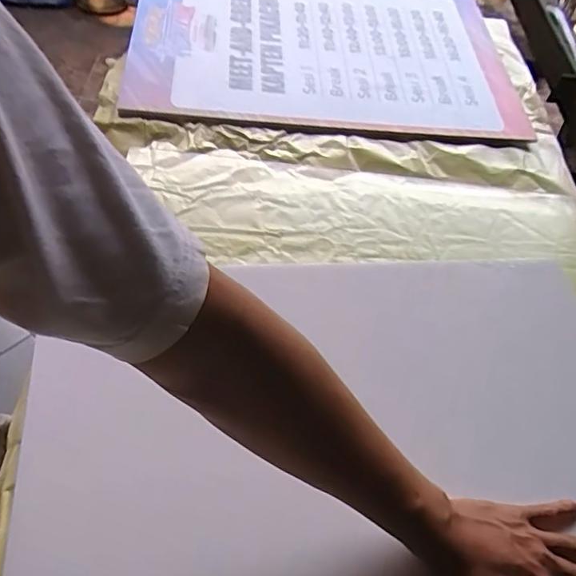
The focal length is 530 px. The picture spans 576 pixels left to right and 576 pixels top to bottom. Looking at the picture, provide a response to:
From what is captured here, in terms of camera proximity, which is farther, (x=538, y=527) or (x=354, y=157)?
(x=354, y=157)

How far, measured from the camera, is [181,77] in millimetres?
780

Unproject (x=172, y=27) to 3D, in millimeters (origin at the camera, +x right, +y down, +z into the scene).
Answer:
(-176, -392, 831)

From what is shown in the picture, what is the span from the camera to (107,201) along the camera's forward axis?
24.9 centimetres

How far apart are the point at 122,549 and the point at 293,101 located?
626 mm

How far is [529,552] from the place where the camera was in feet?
1.37

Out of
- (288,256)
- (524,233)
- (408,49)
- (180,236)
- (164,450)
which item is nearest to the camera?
(180,236)

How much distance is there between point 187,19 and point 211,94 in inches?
6.40

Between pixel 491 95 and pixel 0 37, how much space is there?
0.80 meters

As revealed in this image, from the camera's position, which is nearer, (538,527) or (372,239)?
(538,527)

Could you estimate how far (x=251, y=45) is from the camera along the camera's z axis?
84.0cm

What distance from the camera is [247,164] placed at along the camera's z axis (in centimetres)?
70.2

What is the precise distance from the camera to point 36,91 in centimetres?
22.7

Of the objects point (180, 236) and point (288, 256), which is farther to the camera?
point (288, 256)

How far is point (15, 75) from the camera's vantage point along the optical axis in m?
0.22

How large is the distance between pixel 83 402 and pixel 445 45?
31.12 inches

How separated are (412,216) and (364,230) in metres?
0.07

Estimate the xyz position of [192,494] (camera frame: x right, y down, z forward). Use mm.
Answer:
(-92, 199, 503)

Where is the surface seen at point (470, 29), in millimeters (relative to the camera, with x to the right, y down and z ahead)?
(317, -449, 975)

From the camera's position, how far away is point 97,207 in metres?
0.25

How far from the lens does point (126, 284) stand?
0.847ft

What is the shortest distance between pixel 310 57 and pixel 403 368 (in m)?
0.51

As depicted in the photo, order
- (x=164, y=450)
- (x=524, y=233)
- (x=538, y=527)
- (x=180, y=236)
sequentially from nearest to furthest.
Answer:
(x=180, y=236)
(x=538, y=527)
(x=164, y=450)
(x=524, y=233)
